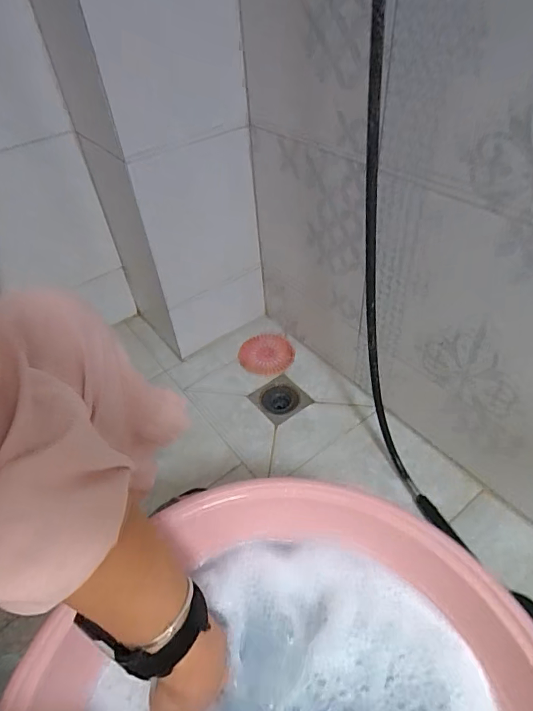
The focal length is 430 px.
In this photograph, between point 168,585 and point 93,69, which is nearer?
point 168,585

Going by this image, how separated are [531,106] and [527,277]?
185 millimetres

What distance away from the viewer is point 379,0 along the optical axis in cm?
46.1

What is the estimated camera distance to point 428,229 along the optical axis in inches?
23.79

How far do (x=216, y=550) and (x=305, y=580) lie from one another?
0.107 m

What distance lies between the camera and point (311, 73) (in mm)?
694

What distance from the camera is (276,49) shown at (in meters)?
0.688

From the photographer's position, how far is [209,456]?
83.7cm

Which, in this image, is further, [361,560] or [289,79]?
[289,79]

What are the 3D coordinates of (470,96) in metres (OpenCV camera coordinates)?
(0.220, -0.280, 0.468)

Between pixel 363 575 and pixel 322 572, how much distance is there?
0.154 ft

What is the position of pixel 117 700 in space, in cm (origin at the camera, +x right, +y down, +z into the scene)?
(-14.5, 33.6, 42.3)

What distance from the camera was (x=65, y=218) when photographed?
1.007 m

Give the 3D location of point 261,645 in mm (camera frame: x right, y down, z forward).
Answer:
(-6, 303, 453)

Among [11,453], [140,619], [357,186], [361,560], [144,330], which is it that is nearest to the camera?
[11,453]

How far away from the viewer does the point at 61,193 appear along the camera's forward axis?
3.122ft

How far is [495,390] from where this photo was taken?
64.1 cm

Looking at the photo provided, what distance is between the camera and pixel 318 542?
0.514m

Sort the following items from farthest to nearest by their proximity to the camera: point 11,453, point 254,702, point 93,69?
point 93,69 → point 254,702 → point 11,453

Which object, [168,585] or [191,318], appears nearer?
[168,585]

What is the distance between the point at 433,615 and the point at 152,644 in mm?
310

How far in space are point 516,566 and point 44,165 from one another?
1136 millimetres

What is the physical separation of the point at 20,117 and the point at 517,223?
908 millimetres
